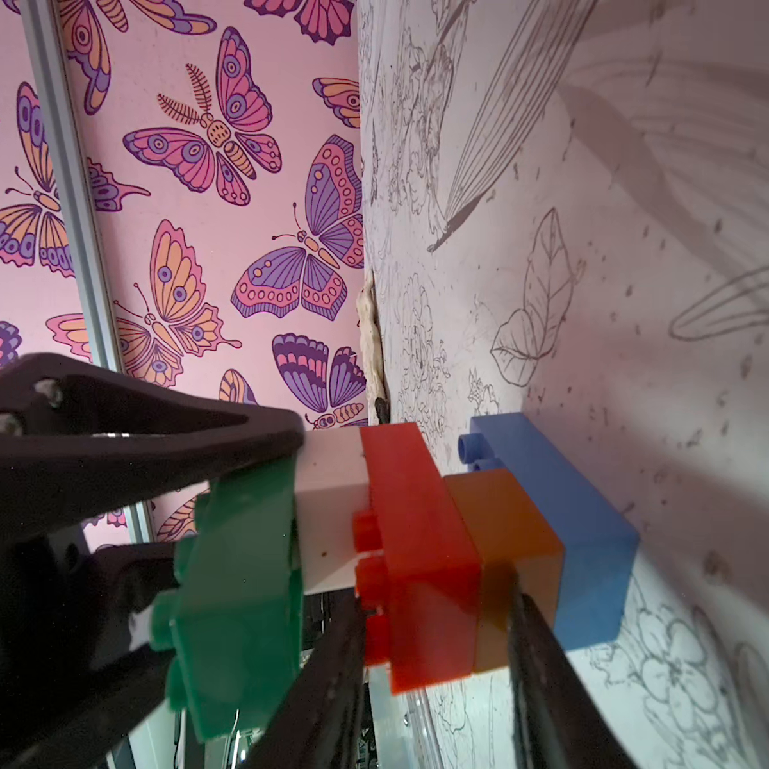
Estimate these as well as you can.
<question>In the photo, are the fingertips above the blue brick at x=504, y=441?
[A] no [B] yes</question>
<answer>A</answer>
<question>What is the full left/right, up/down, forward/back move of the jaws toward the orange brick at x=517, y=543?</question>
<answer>Right by 17 mm, up by 14 mm and forward by 8 mm</answer>
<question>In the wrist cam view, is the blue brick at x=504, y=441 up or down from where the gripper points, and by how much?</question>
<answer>Up by 10 mm</answer>
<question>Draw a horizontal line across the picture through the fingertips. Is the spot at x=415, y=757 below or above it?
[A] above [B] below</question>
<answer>B</answer>
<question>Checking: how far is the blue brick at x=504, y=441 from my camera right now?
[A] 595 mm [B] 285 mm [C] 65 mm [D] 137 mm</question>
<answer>D</answer>
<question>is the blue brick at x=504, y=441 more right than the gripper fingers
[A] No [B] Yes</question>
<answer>B</answer>
